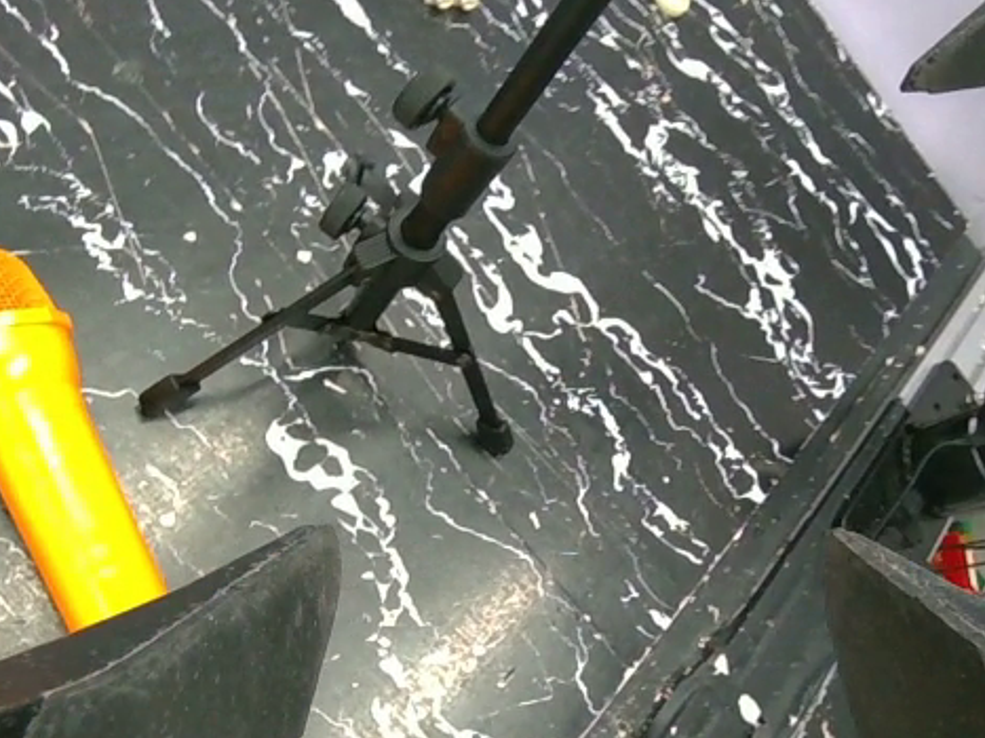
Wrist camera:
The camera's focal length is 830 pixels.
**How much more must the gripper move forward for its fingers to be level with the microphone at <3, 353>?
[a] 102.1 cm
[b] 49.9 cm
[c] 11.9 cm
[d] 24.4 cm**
c

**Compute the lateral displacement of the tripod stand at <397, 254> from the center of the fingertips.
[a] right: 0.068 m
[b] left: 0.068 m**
b

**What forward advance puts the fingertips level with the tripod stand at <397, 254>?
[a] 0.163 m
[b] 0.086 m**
a

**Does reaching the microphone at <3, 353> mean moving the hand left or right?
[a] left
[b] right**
a

